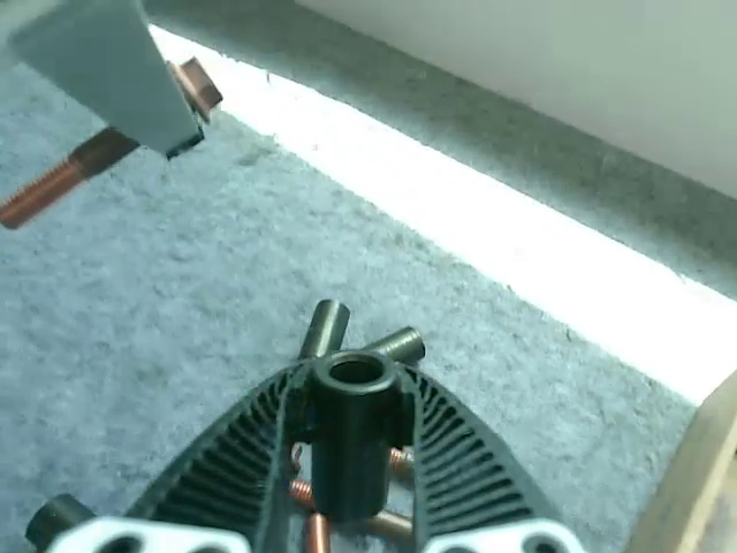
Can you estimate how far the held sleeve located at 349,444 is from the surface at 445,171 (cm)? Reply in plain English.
About 29 centimetres, straight-line.
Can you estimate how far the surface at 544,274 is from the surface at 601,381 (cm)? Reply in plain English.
About 7 centimetres, straight-line.
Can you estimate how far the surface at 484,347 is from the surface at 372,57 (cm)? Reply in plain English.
About 32 centimetres, straight-line.
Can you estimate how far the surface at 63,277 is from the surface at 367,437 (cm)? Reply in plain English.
About 23 centimetres, straight-line.
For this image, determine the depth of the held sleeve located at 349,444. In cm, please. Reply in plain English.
Looks like 11 centimetres.
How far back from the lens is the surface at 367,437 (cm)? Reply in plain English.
About 11 centimetres.
